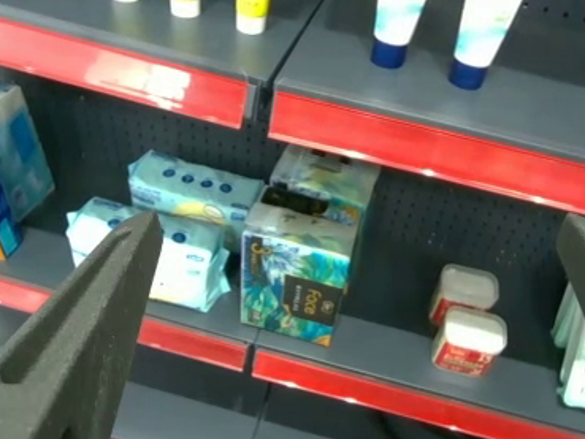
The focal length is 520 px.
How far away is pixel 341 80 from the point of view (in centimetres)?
46.5

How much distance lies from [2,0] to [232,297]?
17.75 inches

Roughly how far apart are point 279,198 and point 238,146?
0.767 ft

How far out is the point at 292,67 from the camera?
0.472 meters

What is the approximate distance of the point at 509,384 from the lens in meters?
0.709

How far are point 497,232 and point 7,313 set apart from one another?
1.013 meters

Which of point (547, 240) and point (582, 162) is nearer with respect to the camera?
point (582, 162)

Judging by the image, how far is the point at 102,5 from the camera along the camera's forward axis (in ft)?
1.671

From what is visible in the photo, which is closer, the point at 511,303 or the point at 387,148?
the point at 387,148

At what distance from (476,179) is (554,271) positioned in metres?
0.545

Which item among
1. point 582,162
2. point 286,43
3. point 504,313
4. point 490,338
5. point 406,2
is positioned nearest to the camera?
point 582,162

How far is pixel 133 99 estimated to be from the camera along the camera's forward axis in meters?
0.470

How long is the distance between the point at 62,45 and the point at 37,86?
1.517 ft

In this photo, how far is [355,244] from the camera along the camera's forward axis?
654 mm

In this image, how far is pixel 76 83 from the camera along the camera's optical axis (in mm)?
480

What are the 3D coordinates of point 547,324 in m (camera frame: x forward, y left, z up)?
(0.795, -0.411, -0.168)

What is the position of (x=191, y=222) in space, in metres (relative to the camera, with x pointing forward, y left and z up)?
(0.751, 0.142, -0.006)

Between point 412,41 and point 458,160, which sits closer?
point 458,160

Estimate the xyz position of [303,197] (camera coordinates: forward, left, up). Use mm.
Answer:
(663, -17, 27)

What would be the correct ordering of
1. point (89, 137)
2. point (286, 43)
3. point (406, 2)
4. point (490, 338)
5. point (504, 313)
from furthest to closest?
point (89, 137)
point (504, 313)
point (490, 338)
point (286, 43)
point (406, 2)

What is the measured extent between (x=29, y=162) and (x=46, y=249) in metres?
0.137

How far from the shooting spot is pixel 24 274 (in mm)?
762

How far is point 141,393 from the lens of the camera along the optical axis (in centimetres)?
102.7
